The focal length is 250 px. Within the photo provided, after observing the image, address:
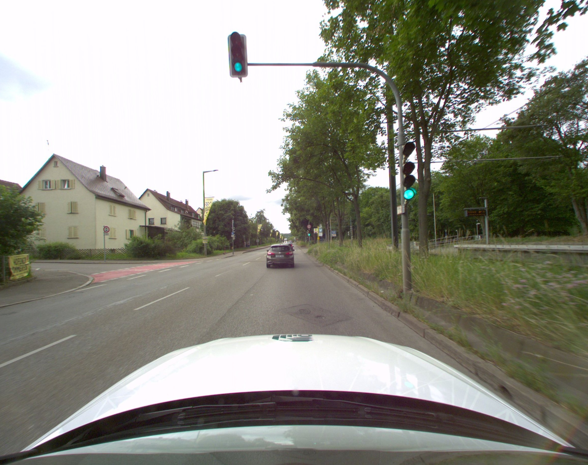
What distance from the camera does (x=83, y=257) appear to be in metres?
23.2

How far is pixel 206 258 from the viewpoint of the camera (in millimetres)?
29592

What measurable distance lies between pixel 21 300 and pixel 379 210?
53495 millimetres

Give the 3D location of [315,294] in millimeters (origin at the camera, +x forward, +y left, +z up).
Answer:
(7241, -630, -1819)

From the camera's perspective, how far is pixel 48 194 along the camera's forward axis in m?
28.0

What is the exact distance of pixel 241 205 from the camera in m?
50.4

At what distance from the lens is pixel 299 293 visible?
7277 millimetres

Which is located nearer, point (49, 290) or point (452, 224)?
point (49, 290)

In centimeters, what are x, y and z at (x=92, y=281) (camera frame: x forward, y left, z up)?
(1209, 1022, -243)

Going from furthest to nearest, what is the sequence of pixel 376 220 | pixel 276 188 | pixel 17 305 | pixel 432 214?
1. pixel 376 220
2. pixel 432 214
3. pixel 276 188
4. pixel 17 305

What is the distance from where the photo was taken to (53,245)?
22.9m

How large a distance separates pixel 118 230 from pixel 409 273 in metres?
36.8

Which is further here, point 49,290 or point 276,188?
point 276,188

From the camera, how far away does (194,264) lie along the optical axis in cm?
2065

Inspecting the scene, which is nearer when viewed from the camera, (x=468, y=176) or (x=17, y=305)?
(x=17, y=305)

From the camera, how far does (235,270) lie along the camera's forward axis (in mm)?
14232

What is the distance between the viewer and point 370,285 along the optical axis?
23.7 feet

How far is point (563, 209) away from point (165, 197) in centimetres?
5968

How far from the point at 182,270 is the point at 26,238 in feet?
24.2

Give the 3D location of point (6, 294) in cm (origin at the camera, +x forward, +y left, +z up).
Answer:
(832, 1012, -216)

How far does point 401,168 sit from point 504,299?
332 cm

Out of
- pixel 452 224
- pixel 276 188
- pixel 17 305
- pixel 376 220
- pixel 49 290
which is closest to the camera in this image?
pixel 17 305

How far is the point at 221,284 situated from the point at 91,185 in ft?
101
